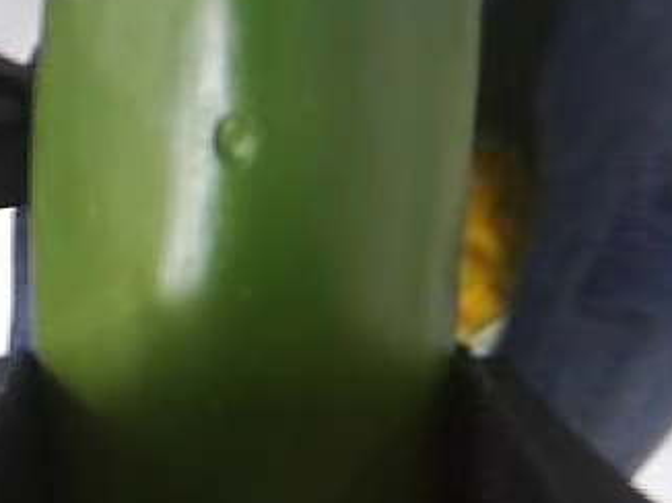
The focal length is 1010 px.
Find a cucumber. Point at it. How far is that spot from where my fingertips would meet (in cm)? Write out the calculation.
Where the fingertips would meet: at (246, 427), depth ≈ 12.1 cm
Cucumber: at (258, 95), depth ≈ 9.3 cm
Ahead = object depth − fingertip depth = 9.3 − 12.1 = -2.8 cm
Right of the fingertips ≈ 0.1 cm
Down from the fingertips ≈ -3.6 cm
Straight-line distance = √(ahead² + right² + down²) = √((-2.8)² + 0.1² + (-3.6)²) = 4.6 cm
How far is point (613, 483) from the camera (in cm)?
8.8
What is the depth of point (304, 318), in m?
0.097
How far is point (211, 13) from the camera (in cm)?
9.3
